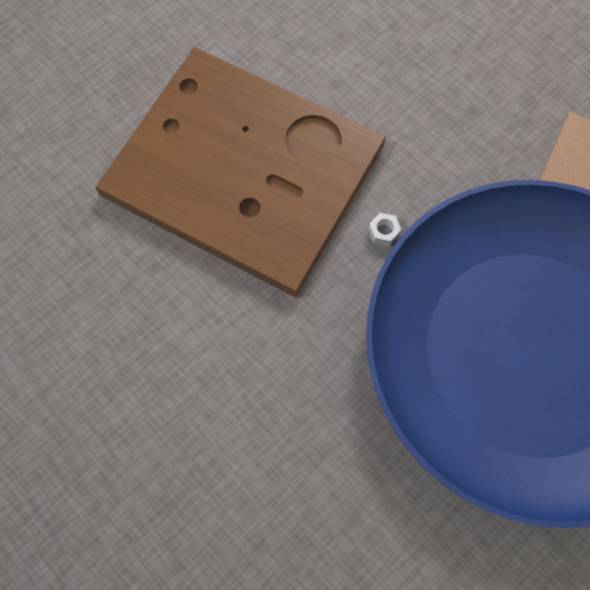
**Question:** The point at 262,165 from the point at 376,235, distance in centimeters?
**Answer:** Approx. 7.9 cm.

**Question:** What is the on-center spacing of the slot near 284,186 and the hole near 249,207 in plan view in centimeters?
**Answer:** Approx. 2.4 cm.

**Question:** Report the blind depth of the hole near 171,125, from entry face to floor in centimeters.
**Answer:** Approx. 0.4 cm.

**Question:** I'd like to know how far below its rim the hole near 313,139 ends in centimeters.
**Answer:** Approx. 0.4 cm.

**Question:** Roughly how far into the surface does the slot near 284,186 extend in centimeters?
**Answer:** Approx. 0.4 cm.

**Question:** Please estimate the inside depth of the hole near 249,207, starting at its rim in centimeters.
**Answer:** Approx. 0.8 cm.

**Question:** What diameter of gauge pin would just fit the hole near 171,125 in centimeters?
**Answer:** Approx. 1.0 cm.

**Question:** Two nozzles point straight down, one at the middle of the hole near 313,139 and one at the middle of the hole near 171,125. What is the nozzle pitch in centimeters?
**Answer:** Approx. 8.6 cm.

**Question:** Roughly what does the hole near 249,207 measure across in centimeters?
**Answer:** Approx. 1.3 cm.

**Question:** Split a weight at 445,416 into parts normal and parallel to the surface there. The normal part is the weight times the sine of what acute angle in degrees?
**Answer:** Approx. 72°.

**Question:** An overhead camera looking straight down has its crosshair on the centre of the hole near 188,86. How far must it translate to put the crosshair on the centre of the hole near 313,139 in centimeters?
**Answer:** Approx. 8.5 cm.

